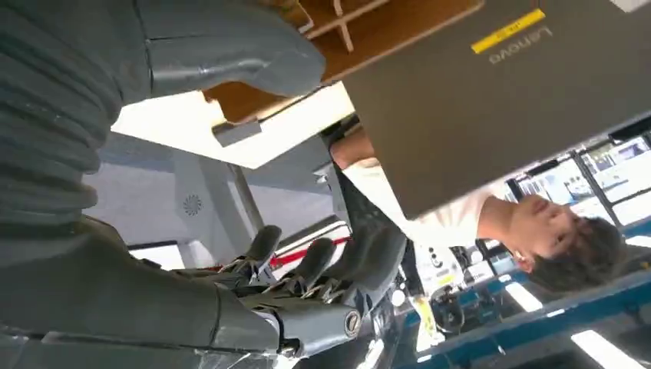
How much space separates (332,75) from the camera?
0.229m

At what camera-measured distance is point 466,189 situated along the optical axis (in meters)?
0.316

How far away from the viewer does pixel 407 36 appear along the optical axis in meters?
0.225

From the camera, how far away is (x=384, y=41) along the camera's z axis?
22.9 centimetres

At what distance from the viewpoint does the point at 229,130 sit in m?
0.530

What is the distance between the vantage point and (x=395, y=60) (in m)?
0.412

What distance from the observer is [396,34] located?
228 millimetres

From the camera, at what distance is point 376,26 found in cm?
23.4

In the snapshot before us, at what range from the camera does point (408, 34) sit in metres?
0.226
